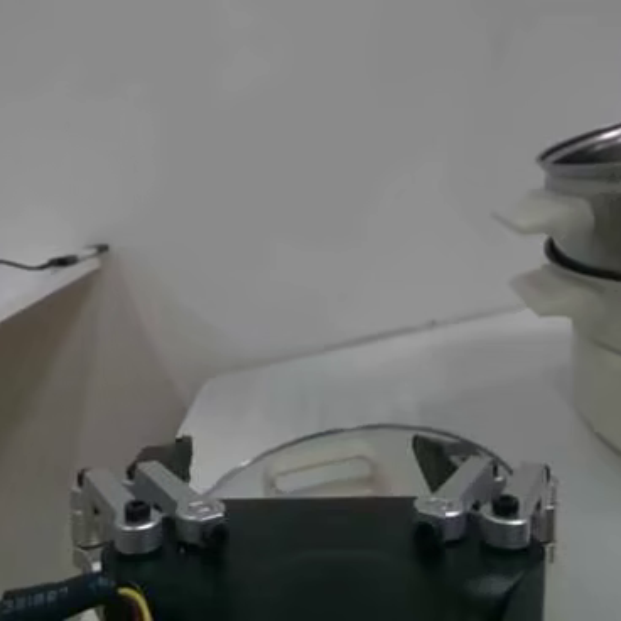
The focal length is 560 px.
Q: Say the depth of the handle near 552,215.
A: 36.4cm
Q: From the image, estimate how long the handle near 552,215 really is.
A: 5.9cm
